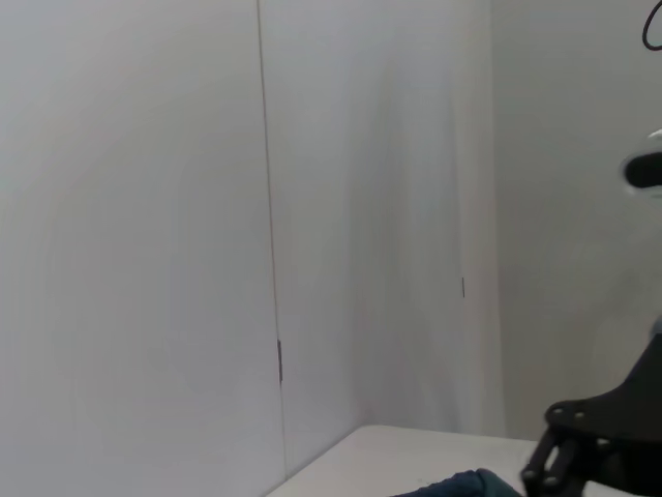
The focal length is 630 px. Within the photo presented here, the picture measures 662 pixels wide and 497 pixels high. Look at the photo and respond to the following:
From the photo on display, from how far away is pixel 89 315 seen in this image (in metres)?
0.44

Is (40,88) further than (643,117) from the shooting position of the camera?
No

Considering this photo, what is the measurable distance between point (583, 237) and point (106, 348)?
138.7 centimetres

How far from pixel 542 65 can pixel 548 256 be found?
0.48m

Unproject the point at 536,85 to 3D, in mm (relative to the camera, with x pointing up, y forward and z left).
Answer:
(423, 1616, -539)

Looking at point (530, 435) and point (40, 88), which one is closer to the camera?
point (40, 88)

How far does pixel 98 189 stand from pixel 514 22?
145.6 centimetres

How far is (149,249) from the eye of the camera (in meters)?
0.49

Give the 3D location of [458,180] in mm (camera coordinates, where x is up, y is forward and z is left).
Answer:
(149, 1323, -282)

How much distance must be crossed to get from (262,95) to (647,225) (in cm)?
120.7

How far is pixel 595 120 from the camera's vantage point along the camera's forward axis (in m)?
1.55

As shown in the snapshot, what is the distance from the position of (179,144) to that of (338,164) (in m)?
0.31

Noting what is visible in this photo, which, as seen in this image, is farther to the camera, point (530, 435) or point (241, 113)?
point (530, 435)

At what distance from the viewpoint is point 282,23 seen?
2.249ft

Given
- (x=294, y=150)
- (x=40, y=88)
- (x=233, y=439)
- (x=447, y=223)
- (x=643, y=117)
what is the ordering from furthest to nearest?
(x=643, y=117) → (x=447, y=223) → (x=294, y=150) → (x=233, y=439) → (x=40, y=88)

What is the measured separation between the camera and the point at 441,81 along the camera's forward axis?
1.22 meters

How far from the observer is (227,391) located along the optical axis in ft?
1.91

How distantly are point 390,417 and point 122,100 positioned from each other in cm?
64.3

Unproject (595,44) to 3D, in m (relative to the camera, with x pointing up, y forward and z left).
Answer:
(0.505, 1.546, -0.658)

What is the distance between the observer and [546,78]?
1604mm

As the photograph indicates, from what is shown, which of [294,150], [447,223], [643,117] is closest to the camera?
[294,150]

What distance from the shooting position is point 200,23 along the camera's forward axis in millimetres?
558

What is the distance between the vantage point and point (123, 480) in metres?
0.47
